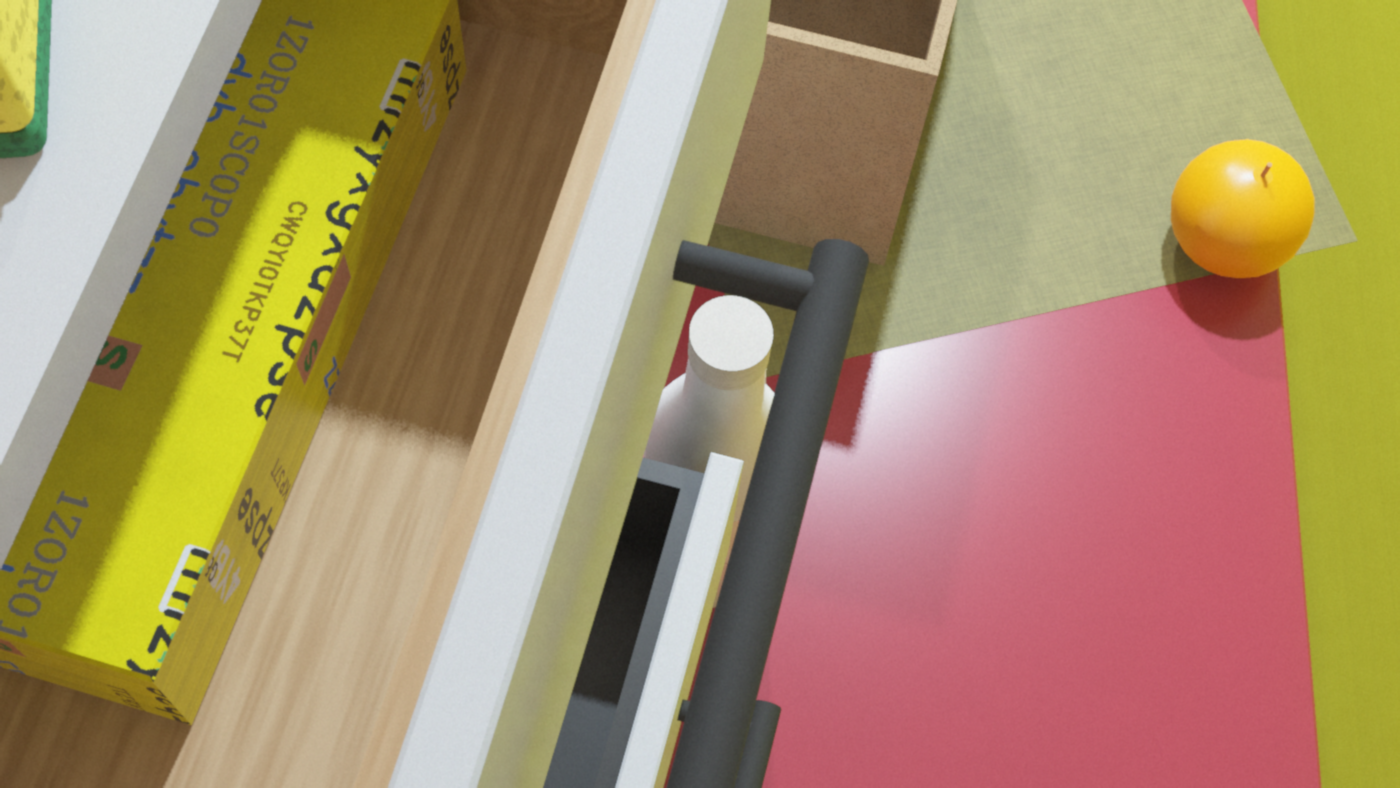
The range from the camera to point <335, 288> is thirty-five centimetres.
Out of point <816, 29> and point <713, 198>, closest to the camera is point <713, 198>.
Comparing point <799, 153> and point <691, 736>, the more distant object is point <799, 153>.
